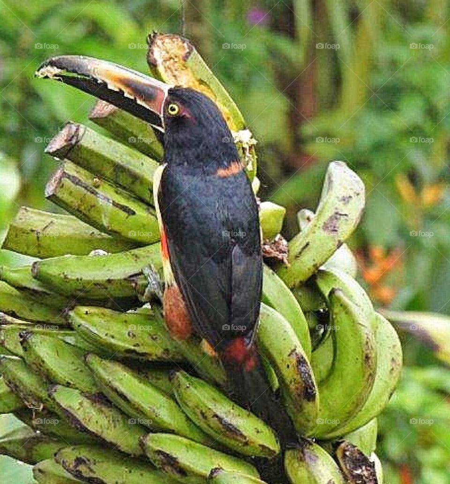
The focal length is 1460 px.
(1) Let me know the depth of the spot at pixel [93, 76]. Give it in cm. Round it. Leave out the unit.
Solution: 111
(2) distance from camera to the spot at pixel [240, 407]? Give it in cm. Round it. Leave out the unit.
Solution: 115
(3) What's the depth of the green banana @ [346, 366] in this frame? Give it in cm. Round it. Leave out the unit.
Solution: 118
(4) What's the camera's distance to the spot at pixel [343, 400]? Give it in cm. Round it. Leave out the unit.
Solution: 118
